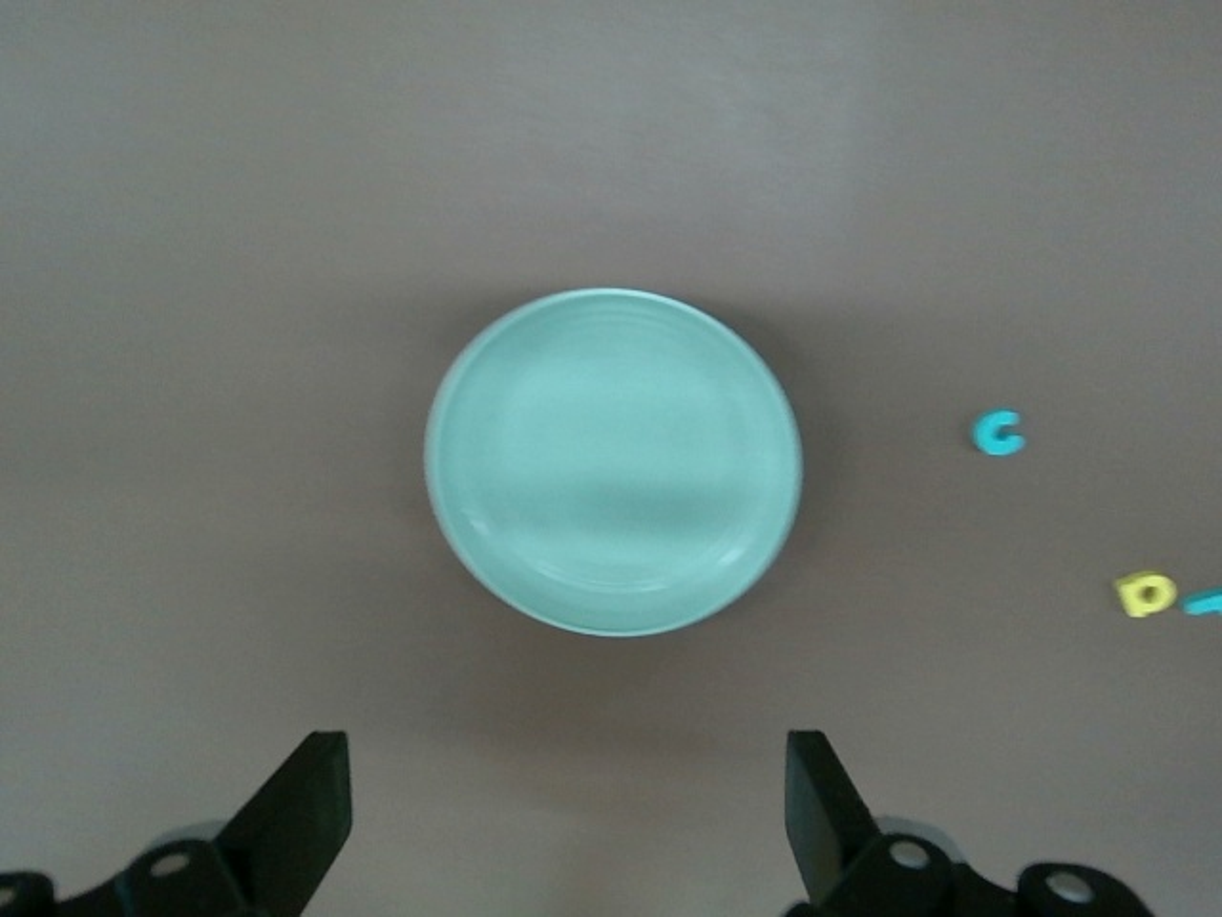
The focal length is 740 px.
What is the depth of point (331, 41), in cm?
35.7
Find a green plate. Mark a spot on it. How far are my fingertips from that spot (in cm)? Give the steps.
Where the fingertips would meet: at (570, 746), depth ≈ 16.4 cm
Green plate: at (613, 449), depth ≈ 41.5 cm
Ahead = object depth - fingertip depth = 41.5 - 16.4 = 25.1 cm
Right of the fingertips ≈ 0.9 cm
Down from the fingertips ≈ -7.2 cm
Distance = √(ahead² + right² + down²) = √(25.1² + 0.9² + (-7.2)²) = 26.1 cm
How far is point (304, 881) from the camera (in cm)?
12.9
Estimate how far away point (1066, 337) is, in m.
0.38
